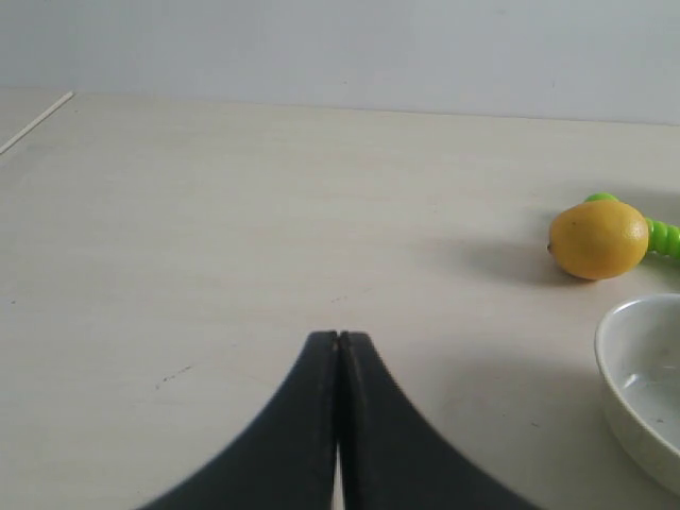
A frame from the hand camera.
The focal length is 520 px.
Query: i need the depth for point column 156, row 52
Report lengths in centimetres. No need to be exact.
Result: ~66 cm
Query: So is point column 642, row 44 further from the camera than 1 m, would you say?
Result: No
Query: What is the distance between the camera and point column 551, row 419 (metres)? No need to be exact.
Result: ~0.30 m
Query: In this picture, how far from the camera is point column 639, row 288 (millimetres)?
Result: ~396 mm
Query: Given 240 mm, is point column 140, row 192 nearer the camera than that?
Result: No
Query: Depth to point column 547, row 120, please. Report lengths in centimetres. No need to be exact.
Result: ~66 cm
